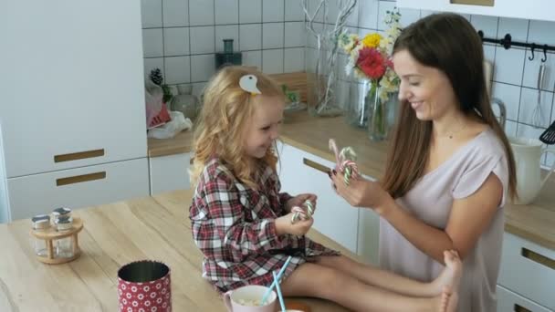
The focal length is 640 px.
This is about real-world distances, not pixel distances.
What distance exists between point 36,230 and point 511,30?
1.81 metres

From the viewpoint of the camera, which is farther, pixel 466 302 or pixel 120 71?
pixel 120 71

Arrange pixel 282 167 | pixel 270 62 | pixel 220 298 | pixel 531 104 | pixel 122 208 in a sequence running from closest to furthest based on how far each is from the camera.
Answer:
pixel 220 298, pixel 122 208, pixel 531 104, pixel 282 167, pixel 270 62

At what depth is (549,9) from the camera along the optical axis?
191cm

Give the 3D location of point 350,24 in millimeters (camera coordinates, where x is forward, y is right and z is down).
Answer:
(3225, 368, -661)

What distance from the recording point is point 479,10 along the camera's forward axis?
2123 millimetres

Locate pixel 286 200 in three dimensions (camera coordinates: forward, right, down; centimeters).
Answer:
(163, 2, 11)

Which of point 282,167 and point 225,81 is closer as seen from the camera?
point 225,81

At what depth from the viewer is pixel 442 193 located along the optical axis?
4.92ft

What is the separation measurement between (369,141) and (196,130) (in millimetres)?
1306

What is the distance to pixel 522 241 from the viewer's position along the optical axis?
191cm

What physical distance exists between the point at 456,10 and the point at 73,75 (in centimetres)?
147

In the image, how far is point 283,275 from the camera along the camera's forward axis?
4.58ft

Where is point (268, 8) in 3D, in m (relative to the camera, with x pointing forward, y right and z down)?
(3.35, -0.05, -0.77)

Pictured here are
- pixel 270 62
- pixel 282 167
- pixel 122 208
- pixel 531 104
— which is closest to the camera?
pixel 122 208

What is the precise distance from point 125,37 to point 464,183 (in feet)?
5.51

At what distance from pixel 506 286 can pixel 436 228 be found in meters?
0.65

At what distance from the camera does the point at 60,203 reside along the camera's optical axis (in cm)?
269

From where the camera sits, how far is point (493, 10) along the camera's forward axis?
81.7 inches

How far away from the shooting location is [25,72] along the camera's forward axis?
246 centimetres

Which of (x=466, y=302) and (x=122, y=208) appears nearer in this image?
(x=466, y=302)

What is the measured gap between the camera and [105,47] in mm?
2590

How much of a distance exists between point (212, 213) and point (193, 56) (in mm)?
1908
